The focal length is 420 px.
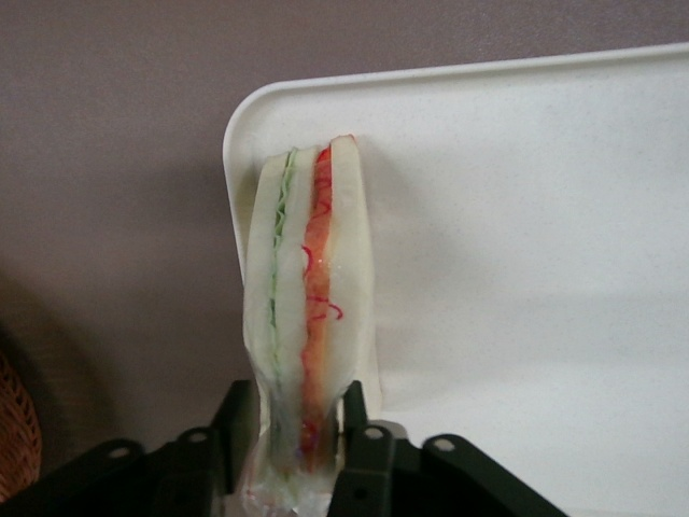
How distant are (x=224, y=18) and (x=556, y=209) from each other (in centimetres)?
18.1

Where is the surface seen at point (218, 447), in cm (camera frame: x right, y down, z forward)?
(-3.5, 5.0, 11.3)

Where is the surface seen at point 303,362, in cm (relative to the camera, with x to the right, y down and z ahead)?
(-1.7, 3.6, 15.5)

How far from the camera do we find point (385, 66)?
0.192 metres

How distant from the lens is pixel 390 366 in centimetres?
23.9

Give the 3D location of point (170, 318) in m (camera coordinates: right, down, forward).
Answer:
(-0.110, 0.033, 0.258)

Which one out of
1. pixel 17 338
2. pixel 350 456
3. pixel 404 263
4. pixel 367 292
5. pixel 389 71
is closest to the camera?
pixel 350 456

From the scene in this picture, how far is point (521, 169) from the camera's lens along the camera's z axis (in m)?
0.194

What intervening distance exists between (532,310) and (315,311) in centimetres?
12.1

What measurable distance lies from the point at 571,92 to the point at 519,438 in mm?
186

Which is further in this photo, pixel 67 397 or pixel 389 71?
pixel 67 397

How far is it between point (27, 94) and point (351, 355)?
0.746 feet

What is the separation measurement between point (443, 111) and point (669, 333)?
0.515 ft

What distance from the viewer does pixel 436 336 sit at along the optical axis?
22.8 centimetres

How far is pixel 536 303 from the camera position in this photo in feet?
0.699

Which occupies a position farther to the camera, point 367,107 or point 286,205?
point 367,107

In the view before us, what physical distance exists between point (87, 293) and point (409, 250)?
203 mm

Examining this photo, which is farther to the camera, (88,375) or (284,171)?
(88,375)

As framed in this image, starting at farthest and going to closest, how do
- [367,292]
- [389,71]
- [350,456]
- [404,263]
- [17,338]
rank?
1. [17,338]
2. [404,263]
3. [389,71]
4. [367,292]
5. [350,456]

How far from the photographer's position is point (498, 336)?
0.222 meters

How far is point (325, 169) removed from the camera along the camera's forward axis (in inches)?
7.20

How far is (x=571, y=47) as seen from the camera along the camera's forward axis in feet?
0.579

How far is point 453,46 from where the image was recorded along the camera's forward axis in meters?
0.184
